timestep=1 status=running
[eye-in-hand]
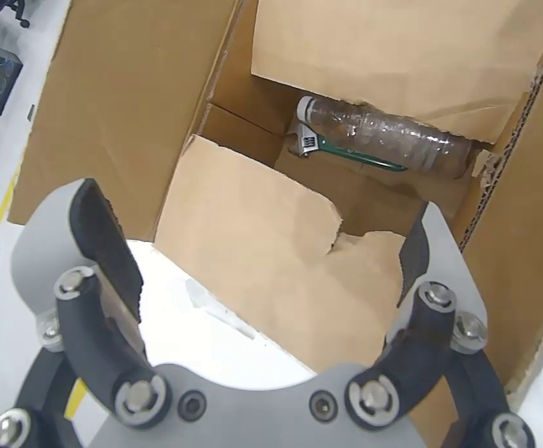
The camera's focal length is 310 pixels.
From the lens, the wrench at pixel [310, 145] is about 381 millimeters away.
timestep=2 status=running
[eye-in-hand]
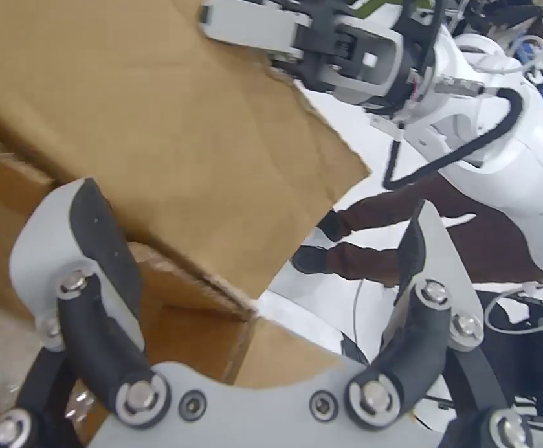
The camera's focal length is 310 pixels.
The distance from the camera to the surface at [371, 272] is 1087 millimeters.
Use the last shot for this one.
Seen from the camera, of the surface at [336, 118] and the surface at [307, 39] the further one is the surface at [336, 118].
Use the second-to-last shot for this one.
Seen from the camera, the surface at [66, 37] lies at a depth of 210 millimeters.
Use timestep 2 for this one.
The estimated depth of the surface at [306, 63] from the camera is 166 millimeters.
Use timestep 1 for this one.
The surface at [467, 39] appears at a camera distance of 193 millimeters.
